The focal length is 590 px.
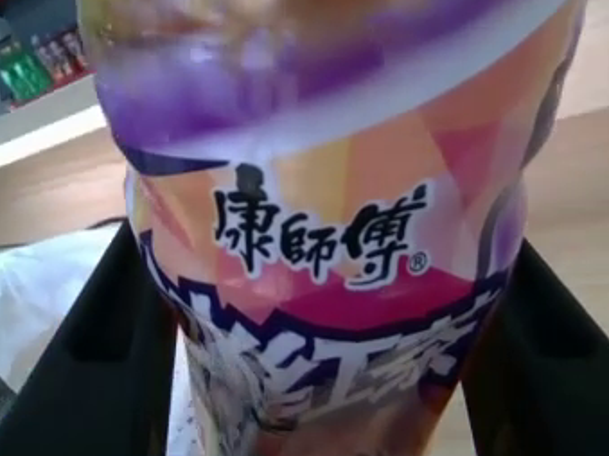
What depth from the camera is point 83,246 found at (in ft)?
1.60

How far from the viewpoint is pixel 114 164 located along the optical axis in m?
0.67

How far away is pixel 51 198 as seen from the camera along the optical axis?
739mm

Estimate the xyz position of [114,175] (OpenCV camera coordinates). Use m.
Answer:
(-0.223, -0.062, 0.678)

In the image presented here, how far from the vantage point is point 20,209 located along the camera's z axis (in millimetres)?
769

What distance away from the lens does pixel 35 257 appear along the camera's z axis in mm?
485

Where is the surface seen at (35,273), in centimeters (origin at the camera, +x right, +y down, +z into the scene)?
(-23.1, 3.9, 49.5)

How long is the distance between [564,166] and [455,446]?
0.796 feet

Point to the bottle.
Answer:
[351, 191]

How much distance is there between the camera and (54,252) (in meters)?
0.49

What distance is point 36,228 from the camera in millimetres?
784

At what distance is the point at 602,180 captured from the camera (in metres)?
0.42
